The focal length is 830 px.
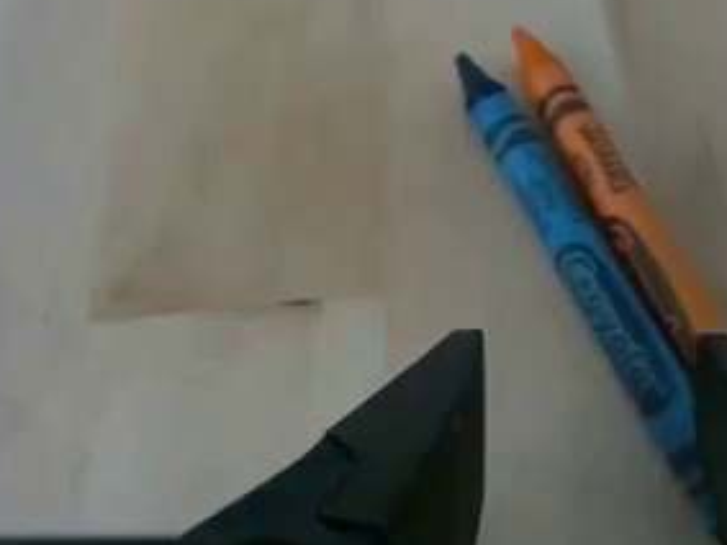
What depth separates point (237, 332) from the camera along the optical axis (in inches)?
5.15

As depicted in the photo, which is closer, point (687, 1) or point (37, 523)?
point (37, 523)

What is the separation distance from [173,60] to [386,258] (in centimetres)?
5.8

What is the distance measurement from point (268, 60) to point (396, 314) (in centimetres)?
5.8

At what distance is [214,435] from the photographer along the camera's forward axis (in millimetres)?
123

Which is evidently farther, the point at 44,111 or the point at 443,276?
the point at 44,111

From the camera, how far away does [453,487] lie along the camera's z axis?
80 millimetres

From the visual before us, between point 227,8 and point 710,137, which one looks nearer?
point 710,137

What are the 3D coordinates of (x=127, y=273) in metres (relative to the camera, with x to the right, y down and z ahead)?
(-0.036, 0.000, 0.138)

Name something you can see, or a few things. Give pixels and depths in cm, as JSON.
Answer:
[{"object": "blue crayon", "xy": [569, 250], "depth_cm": 12.6}, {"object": "orange crayon", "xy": [612, 199], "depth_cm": 12.8}]

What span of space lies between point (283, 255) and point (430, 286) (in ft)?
0.078

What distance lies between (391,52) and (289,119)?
0.078ft

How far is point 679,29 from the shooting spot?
0.499ft

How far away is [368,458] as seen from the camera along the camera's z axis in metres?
0.072

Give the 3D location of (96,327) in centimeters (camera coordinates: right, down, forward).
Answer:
(-3.9, 0.8, 13.4)

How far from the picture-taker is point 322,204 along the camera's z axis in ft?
0.461

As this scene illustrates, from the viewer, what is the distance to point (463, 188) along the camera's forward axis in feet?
0.456

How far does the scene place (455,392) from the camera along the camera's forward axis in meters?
0.086
